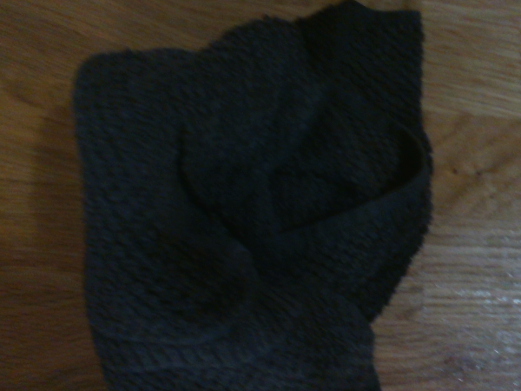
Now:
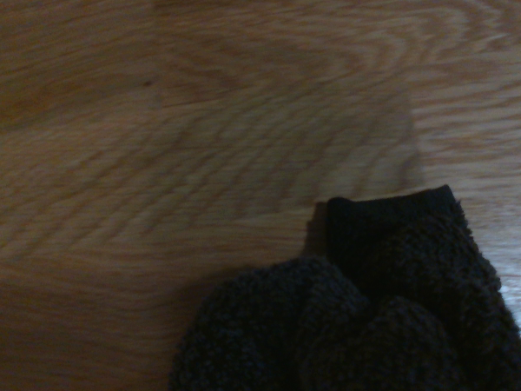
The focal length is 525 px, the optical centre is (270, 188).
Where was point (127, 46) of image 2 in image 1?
out of view
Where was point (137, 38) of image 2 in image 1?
out of view
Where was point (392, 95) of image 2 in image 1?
out of view
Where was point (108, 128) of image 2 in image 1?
out of view
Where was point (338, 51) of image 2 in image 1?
out of view
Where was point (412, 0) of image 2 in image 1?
out of view
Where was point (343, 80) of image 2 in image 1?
out of view
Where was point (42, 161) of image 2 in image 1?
out of view
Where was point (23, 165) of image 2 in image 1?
out of view
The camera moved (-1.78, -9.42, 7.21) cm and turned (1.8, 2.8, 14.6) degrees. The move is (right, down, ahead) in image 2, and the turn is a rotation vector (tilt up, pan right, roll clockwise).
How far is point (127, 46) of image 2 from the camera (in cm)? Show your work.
In image 1: out of view, so can't triangulate
Depth by eye ≈ 22.3 cm
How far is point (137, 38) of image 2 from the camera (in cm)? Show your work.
In image 1: out of view, so can't triangulate
Depth by eye ≈ 22.3 cm
